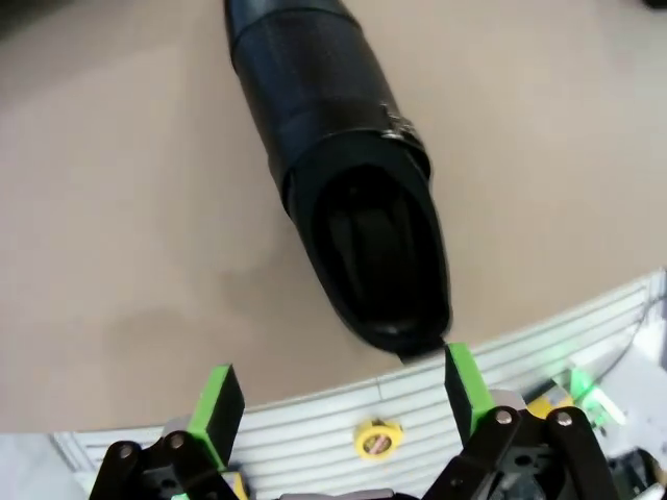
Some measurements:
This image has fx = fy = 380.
Q1. what depth is the point at 246,386 at
A1. 28.8 centimeters.

Q2. The point at 280,475 vs the point at 630,245: is the first one nearer the camera? (yes/no)
A2. No.

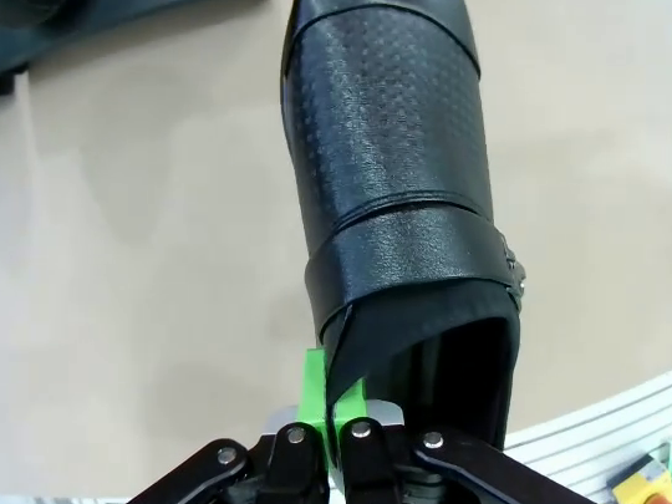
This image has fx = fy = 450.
Q3. what depth is the point at 382,80 at
A3. 13.2 centimeters.

Q4. The point at 166,327 vs the point at 368,36: is the first one nearer the camera? (yes/no)
A4. No.

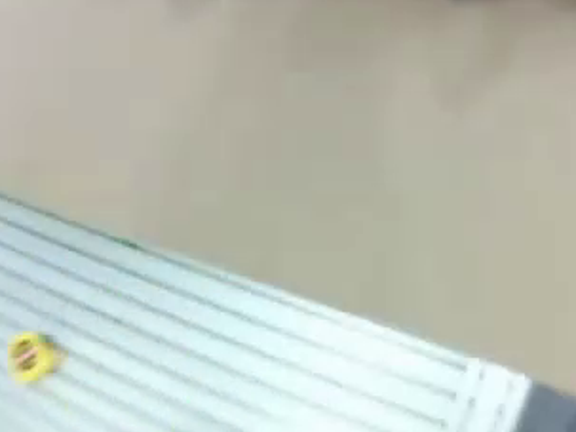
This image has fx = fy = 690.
Q5. what depth is the point at 419,118 at
A5. 57.6 centimeters.

Q6. The point at 215,324 vs the point at 367,261: is the first one nearer the camera? (yes/no)
A6. No.

